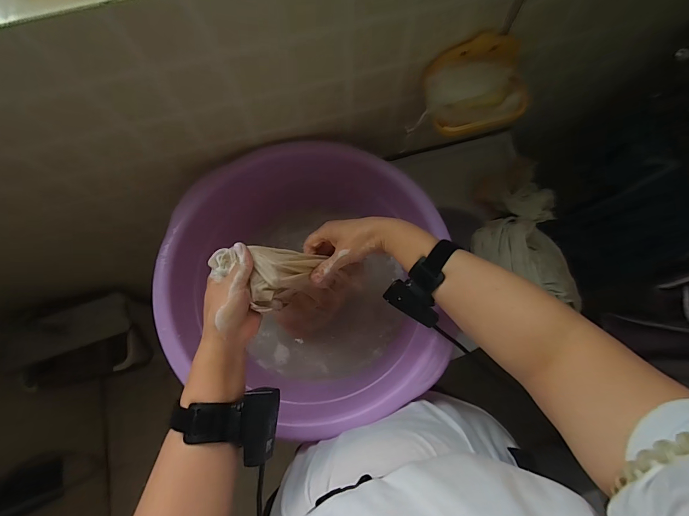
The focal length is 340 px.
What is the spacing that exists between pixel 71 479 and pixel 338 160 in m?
1.214

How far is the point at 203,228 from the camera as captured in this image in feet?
1.755

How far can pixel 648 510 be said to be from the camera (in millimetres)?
176

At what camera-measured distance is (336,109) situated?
0.508 m

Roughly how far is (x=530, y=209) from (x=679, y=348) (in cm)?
37.6

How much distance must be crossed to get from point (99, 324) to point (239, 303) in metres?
0.836

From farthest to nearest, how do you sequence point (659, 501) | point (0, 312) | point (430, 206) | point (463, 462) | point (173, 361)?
point (0, 312) → point (430, 206) → point (173, 361) → point (463, 462) → point (659, 501)

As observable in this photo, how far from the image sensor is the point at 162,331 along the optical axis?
1.497ft

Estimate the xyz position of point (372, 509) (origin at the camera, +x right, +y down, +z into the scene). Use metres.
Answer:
(0.021, 0.188, 0.251)

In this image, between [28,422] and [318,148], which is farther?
[28,422]

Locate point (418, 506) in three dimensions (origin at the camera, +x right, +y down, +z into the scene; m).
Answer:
(0.052, 0.174, 0.234)

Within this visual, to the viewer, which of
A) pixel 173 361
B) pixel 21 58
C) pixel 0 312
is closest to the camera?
pixel 21 58

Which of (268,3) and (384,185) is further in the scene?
(384,185)

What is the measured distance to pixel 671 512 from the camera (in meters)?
0.166

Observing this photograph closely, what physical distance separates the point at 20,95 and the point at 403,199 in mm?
484

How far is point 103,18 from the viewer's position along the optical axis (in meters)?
0.313

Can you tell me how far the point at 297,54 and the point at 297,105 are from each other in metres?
0.087

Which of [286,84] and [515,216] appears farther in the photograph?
[515,216]

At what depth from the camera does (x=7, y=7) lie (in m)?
0.301

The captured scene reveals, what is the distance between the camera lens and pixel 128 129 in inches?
17.64

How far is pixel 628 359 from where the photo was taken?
0.849ft

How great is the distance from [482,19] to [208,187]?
0.435 meters

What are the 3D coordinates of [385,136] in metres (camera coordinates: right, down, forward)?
(0.076, -0.223, 0.618)
